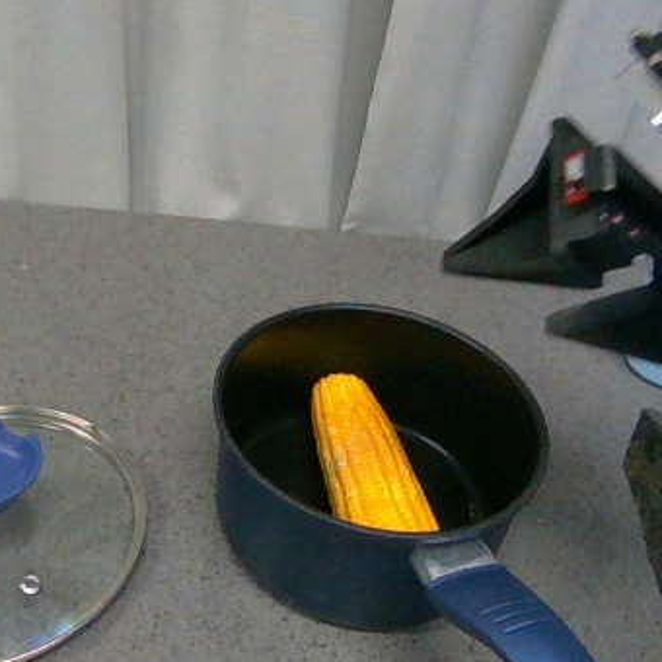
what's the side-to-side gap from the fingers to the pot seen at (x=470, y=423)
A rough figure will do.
Right 0.13 m.

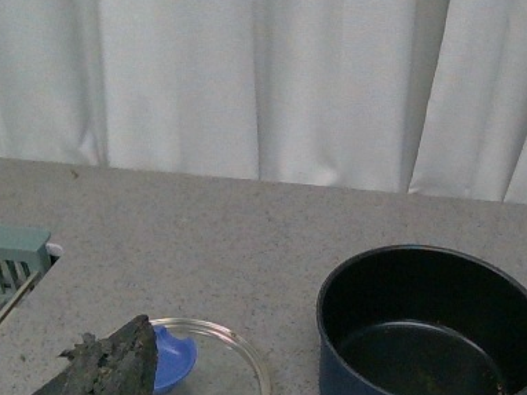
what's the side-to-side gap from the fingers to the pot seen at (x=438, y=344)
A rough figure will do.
Right 0.09 m.

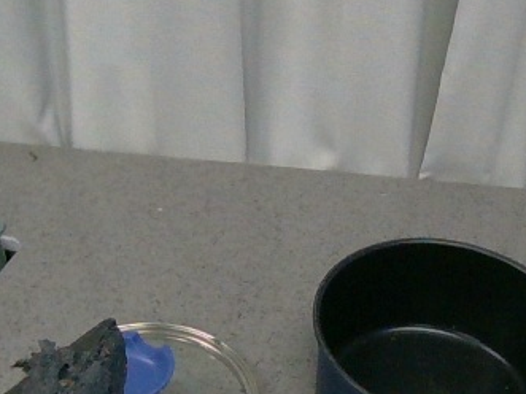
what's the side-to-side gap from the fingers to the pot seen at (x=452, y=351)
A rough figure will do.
Right 0.09 m.

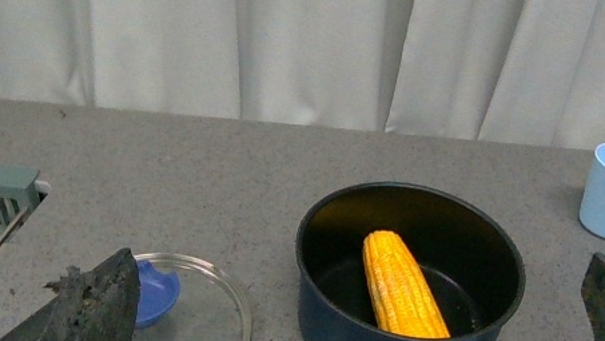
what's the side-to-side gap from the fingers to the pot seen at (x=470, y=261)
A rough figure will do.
Right 0.13 m.

